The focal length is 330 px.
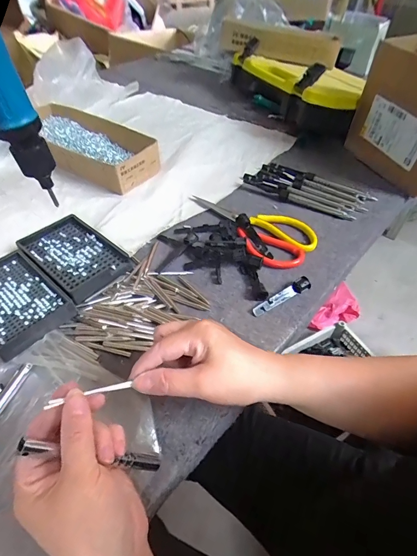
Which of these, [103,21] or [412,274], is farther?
[103,21]

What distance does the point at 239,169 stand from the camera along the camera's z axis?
24.24 inches

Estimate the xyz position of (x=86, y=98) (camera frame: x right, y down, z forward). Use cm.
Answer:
(-30.6, -45.0, 82.0)

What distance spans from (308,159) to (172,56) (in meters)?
0.704

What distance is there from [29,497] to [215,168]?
0.552 m

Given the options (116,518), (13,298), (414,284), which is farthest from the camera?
(414,284)

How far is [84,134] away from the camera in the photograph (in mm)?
634

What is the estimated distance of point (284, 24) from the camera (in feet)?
2.981

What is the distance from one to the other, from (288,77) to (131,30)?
1.585 metres

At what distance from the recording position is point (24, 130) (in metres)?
0.240

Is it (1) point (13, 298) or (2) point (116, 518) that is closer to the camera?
(2) point (116, 518)

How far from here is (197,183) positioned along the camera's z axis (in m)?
0.587

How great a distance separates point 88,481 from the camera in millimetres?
206

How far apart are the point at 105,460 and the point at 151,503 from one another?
0.083 metres

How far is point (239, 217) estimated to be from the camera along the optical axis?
19.67 inches

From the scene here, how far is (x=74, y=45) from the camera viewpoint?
78.9 cm

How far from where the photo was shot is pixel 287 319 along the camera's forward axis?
39.8 cm

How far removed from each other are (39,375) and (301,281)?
1.048ft

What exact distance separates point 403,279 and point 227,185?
114.8 cm

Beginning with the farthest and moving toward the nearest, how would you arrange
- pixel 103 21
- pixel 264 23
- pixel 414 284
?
pixel 103 21, pixel 414 284, pixel 264 23

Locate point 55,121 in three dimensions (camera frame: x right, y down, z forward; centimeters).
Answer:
(-31.9, -32.7, 68.4)

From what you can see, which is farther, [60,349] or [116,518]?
[60,349]

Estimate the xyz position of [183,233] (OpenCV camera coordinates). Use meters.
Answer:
(-0.039, -0.068, 0.498)
